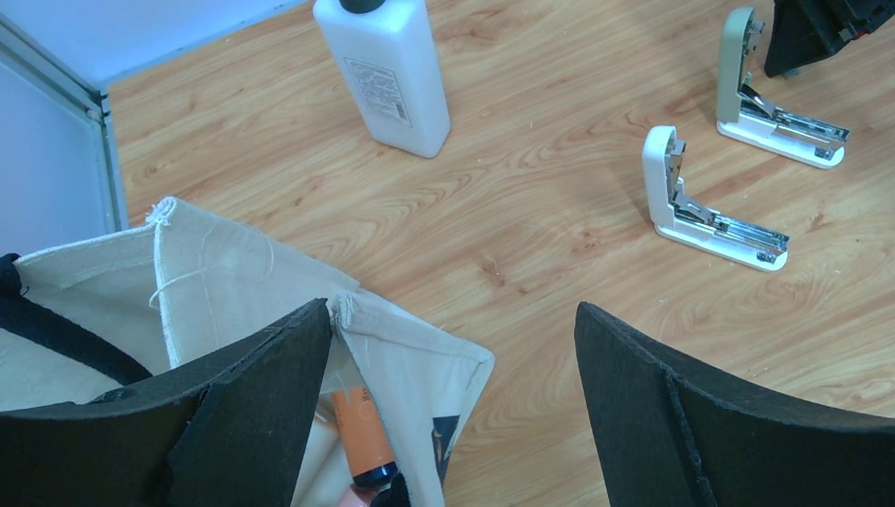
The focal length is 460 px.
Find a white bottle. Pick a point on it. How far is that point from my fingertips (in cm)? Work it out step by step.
Where the fingertips would meet: pixel (451, 311), depth ≈ 14.9 cm
White bottle: pixel (377, 31), depth ≈ 31.4 cm
Ahead = object depth - fingertip depth = 31.4 - 14.9 = 16.5 cm
Right of the fingertips ≈ -5.3 cm
Down from the fingertips ≈ -17.5 cm
Straight-line distance = sqrt(ahead^2 + right^2 + down^2) = sqrt(16.5^2 + (-5.3)^2 + (-17.5)^2) = 24.6 cm
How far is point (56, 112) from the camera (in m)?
0.533
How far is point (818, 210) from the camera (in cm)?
39.2
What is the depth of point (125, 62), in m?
0.562
